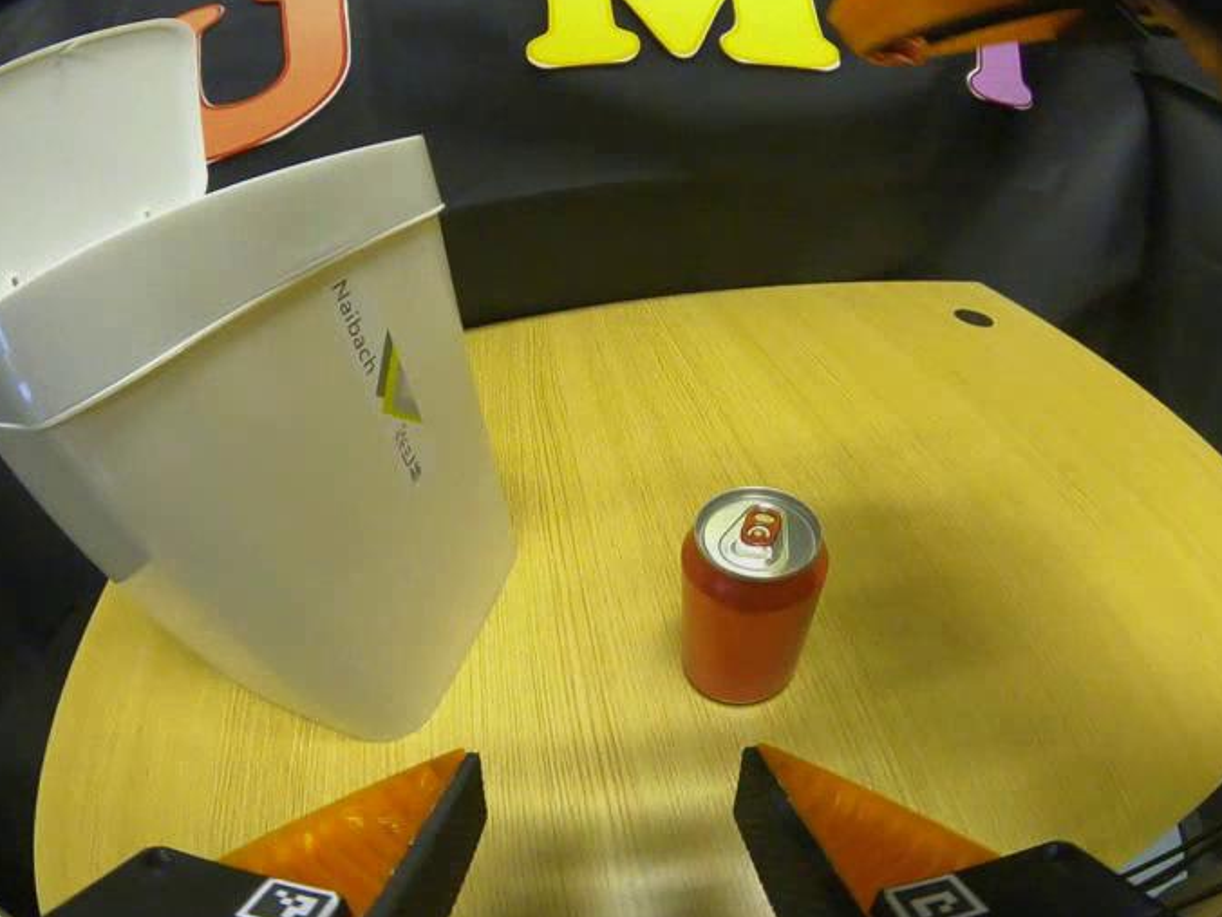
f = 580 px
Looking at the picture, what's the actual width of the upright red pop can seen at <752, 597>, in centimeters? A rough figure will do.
Roughly 5 centimeters.

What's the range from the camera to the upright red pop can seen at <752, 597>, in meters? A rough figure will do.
I'd say 0.21 meters.

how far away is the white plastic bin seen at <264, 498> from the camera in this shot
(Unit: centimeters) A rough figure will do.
Roughly 16 centimeters from the viewpoint.

